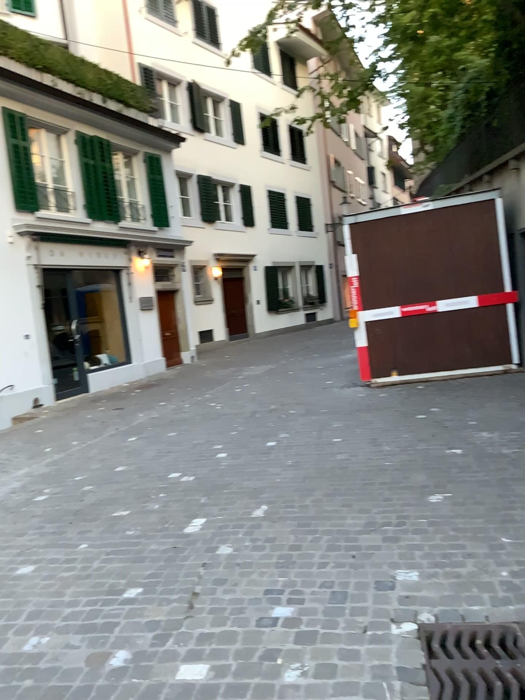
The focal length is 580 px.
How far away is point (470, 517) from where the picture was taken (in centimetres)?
333

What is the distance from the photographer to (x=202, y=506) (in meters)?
4.12

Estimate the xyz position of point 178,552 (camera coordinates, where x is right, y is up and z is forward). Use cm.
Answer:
(-48, -121, 335)

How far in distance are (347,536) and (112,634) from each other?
137 cm

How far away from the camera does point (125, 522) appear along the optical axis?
156 inches

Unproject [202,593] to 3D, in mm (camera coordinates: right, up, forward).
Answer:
(-287, -1222, 2834)

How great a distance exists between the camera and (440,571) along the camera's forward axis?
2.78 metres

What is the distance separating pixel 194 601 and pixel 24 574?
1160 millimetres

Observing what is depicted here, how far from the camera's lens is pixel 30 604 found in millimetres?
2945

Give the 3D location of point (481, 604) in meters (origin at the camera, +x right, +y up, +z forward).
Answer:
(0.94, -1.12, 2.50)

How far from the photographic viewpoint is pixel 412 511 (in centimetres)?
353

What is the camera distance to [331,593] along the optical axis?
2.69 m

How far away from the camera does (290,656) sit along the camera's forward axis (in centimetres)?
227

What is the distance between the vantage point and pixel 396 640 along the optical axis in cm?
230
